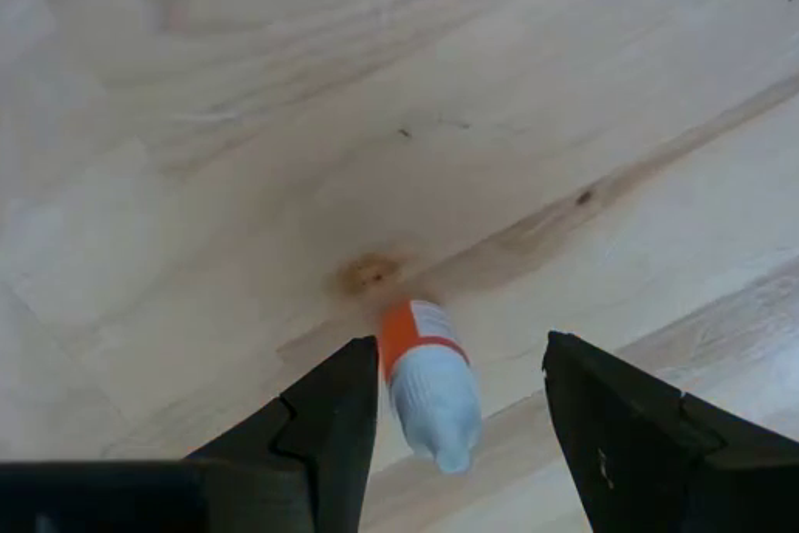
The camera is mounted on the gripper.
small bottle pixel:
(428, 392)
